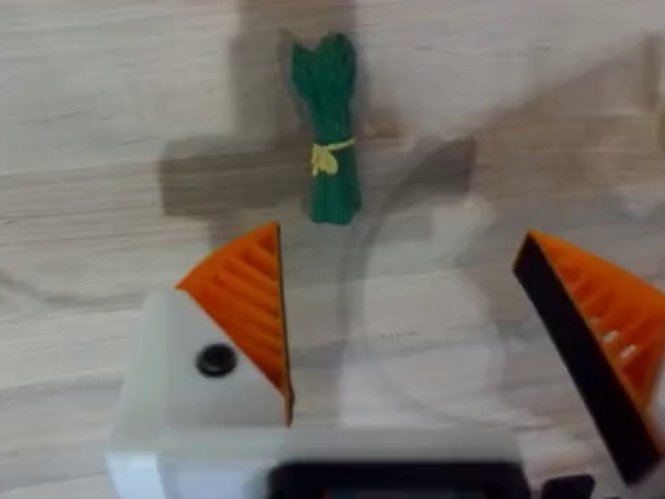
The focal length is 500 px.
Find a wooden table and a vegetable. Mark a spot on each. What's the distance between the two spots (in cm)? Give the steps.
Wooden table: at (22, 208), depth ~ 28.1 cm
Vegetable: at (326, 128), depth ~ 26.7 cm
Offset in the image plane ~ 17.3 cm
Depth offset = 28.1 - 26.7 = 1.4 cm
Straight-line distance = sqrt(offset in the image plane**2 + depth offset**2) = sqrt(17.3**2 + 1.4**2) = 17.4 cm
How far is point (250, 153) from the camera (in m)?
0.29
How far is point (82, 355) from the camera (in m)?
0.32
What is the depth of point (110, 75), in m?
0.27
